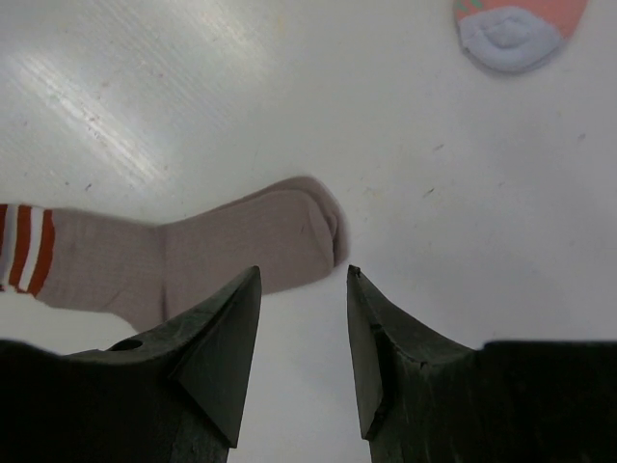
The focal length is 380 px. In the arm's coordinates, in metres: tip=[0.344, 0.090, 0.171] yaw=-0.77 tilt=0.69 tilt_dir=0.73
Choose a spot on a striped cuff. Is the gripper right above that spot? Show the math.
Striped cuff: pixel (26, 227)
Spot straight below the gripper: (301, 219)
Offset right in the picture ≈ -0.213 m
Offset up in the picture ≈ -0.006 m
Picture right, in the arm's axes = (cos(yaw), sin(yaw)) = (cos(-0.77), sin(-0.77)) = (0.718, -0.696)
Picture up, in the arm's axes = (-sin(yaw), cos(yaw)) = (0.696, 0.718)
Move = offset right × picture right + offset up × picture up = -0.213 × (0.718, -0.696) + (-0.006) × (0.696, 0.718) = (-0.157, 0.144) m
Goal = tip + move = (0.344, 0.090) + (-0.157, 0.144) = (0.187, 0.234) m
Distance to move = √((-0.157)² + 0.144²) = 0.213 m
Lined up (within 0.02 m)? 0.213 ≥ 0.02, so no
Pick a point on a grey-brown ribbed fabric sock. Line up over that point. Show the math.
Grey-brown ribbed fabric sock: pixel (82, 260)
Spot straight below the gripper: (301, 219)
Offset right in the picture ≈ -0.173 m
Offset up in the picture ≈ -0.033 m
Picture right, in the arm's axes = (cos(yaw), sin(yaw)) = (cos(-0.77), sin(-0.77)) = (0.718, -0.696)
Picture up, in the arm's axes = (-sin(yaw), cos(yaw)) = (0.696, 0.718)
Move = offset right × picture right + offset up × picture up = -0.173 × (0.718, -0.696) + (-0.033) × (0.696, 0.718) = (-0.147, 0.097) m
Goal = tip + move = (0.344, 0.090) + (-0.147, 0.097) = (0.197, 0.187) m
Distance to move = √((-0.147)² + 0.097²) = 0.176 m
Lined up before the move (within 0.02 m)? 0.176 ≥ 0.02, so no
